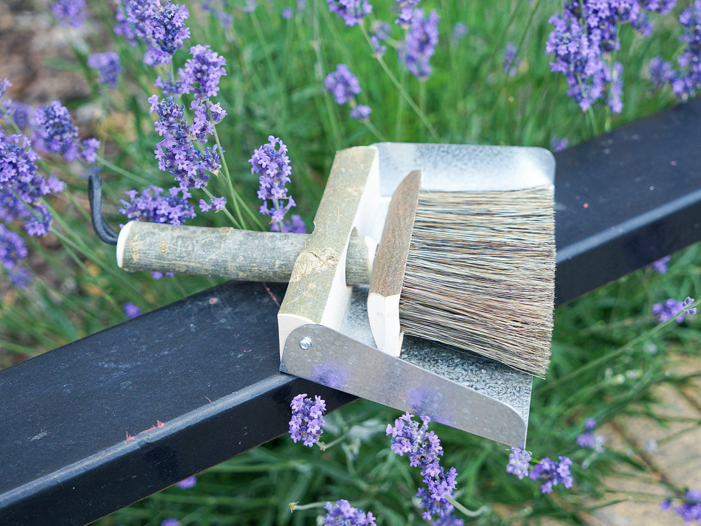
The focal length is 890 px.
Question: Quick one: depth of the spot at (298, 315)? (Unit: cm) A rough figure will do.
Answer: 34

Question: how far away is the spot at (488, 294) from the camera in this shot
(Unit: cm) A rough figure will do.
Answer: 35

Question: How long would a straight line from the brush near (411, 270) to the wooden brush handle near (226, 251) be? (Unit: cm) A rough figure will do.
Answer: 8

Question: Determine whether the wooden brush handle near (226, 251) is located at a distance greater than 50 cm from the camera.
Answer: No.

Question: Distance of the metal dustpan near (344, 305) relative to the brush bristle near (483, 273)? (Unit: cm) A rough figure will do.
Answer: 6

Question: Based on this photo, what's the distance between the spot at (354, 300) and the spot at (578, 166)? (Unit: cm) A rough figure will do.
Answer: 14

